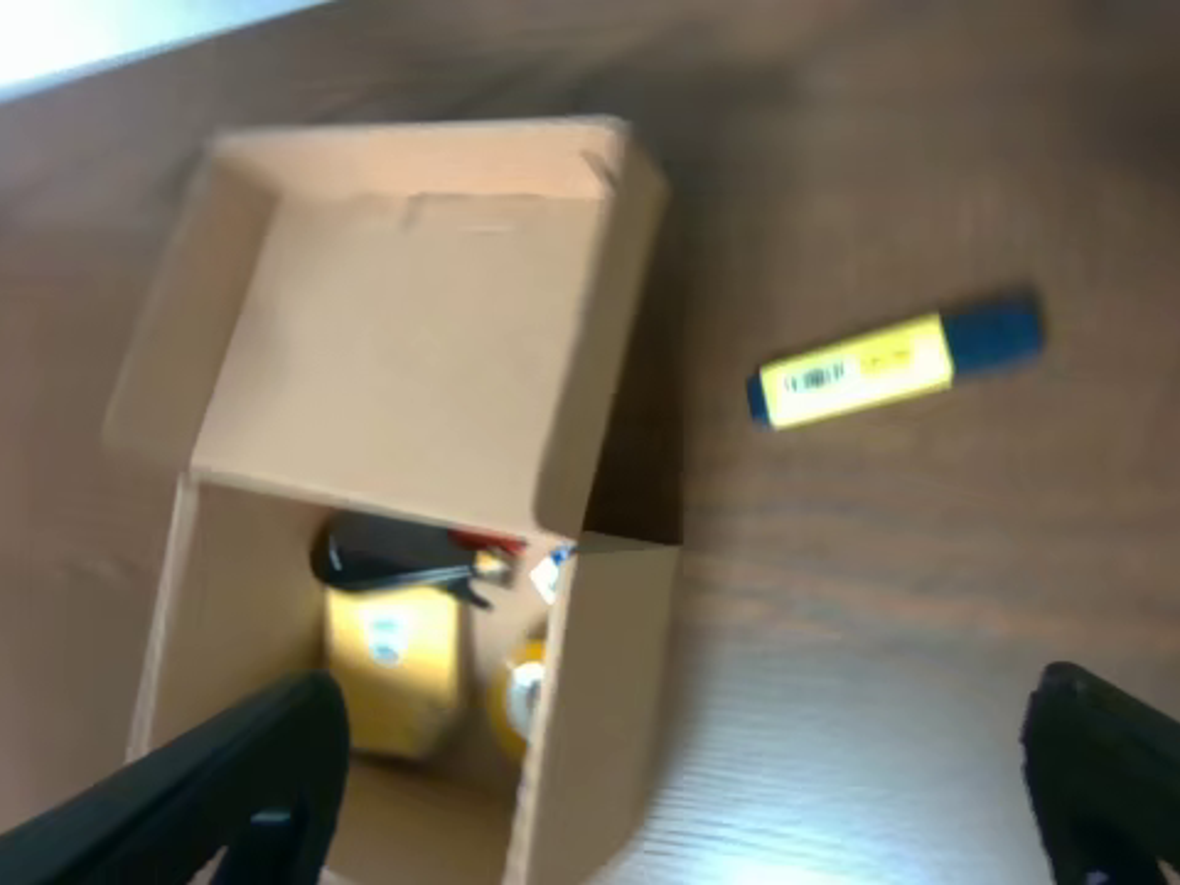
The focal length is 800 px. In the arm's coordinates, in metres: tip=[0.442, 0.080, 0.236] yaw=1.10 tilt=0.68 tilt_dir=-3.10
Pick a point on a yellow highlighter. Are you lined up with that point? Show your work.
Yellow highlighter: pixel (905, 360)
Spot straight below the gripper: (904, 611)
Offset right in the image ≈ 0.006 m
Offset up in the image ≈ 0.098 m
Image right, in the arm's axes = (cos(yaw), sin(yaw)) = (cos(1.10), sin(1.10)) = (0.454, 0.891)
Image up, in the arm's axes = (-sin(yaw), cos(yaw)) = (-0.891, 0.454)
Move = offset right · image right + offset up · image up = 0.006 · (0.454, 0.891) + 0.098 · (-0.891, 0.454) = (-0.085, 0.050) m
New position = tip + move = (0.442, 0.080) + (-0.085, 0.050) = (0.357, 0.130) m
Length of the move = √((-0.085)² + 0.050²) = 0.099 m
Lined up (within 0.02 m)? 0.099 ≥ 0.02, so no
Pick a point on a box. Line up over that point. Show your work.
Box: pixel (374, 357)
Spot straight below the gripper: (904, 611)
Offset right in the image ≈ -0.189 m
Offset up in the image ≈ 0.099 m
Image right, in the arm's axes = (cos(yaw), sin(yaw)) = (cos(1.10), sin(1.10)) = (0.454, 0.891)
Image up, in the arm's axes = (-sin(yaw), cos(yaw)) = (-0.891, 0.454)
Move = offset right · image right + offset up · image up = -0.189 · (0.454, 0.891) + 0.099 · (-0.891, 0.454) = (-0.174, -0.123) m
New position = tip + move = (0.442, 0.080) + (-0.174, -0.123) = (0.268, -0.043) m
Length of the move = √((-0.174)² + (-0.123)²) = 0.213 m
Lined up already (within 0.02 m)? 0.213 ≥ 0.02, so no
